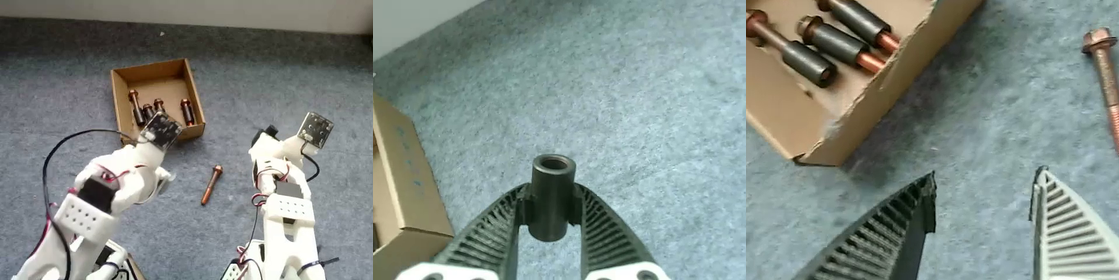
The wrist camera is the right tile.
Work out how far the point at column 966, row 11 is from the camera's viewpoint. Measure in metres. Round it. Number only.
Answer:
0.23
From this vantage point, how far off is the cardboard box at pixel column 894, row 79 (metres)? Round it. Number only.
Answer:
0.21
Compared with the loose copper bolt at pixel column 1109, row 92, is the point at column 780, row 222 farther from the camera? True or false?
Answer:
true
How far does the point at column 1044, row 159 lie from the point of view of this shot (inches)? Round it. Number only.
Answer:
9
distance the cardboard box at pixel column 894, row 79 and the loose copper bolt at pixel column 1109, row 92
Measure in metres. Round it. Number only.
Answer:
0.12
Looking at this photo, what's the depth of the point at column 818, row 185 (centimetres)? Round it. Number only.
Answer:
24
